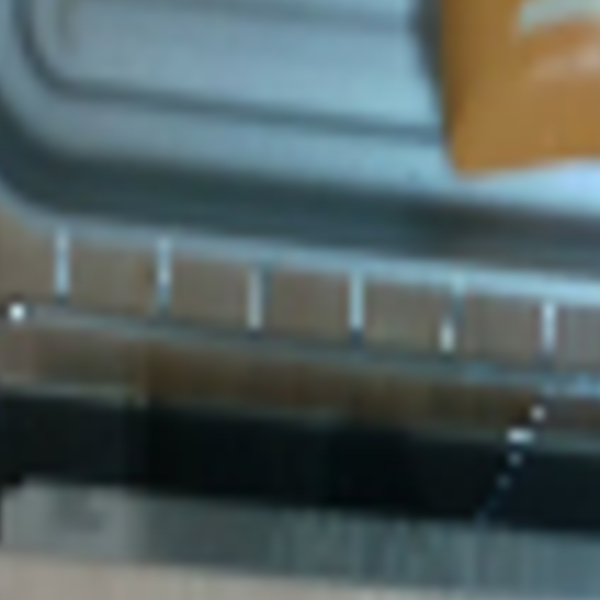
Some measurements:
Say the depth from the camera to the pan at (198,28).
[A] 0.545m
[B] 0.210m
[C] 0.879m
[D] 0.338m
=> [D]
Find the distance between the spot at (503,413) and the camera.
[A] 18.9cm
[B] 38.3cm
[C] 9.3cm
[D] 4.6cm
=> [B]
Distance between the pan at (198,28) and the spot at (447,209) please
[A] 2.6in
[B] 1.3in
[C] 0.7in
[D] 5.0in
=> [A]
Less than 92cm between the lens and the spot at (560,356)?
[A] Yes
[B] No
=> [A]
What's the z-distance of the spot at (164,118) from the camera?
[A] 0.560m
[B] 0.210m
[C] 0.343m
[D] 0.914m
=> [C]
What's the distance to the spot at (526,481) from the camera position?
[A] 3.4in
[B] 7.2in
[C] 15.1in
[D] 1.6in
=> [C]
